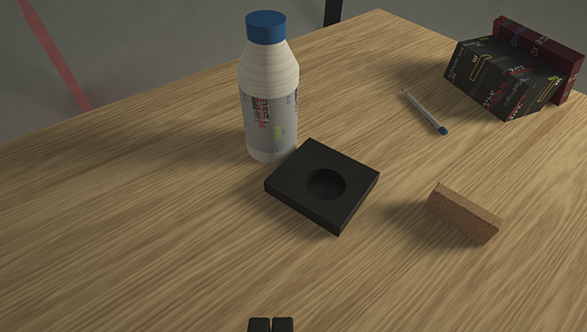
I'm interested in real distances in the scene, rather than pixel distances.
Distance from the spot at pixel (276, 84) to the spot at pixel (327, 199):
0.107 metres
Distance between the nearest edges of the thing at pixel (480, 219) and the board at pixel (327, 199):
0.045 metres
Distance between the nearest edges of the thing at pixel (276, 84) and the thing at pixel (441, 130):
0.155 metres
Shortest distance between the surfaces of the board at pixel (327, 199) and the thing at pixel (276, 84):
0.007 metres
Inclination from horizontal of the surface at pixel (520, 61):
0 degrees
